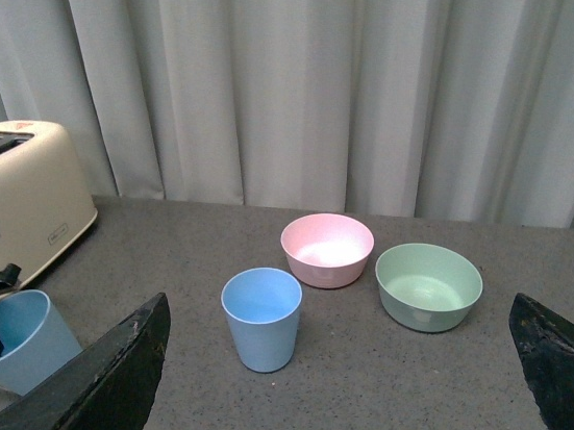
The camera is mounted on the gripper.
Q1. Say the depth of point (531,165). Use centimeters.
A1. 63.9 cm.

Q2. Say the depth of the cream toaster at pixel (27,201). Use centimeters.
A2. 51.9 cm.

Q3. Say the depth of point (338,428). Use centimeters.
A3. 36.5 cm.

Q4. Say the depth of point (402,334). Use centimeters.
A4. 45.4 cm.

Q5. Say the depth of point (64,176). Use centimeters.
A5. 57.2 cm.

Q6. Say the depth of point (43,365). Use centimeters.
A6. 36.7 cm.

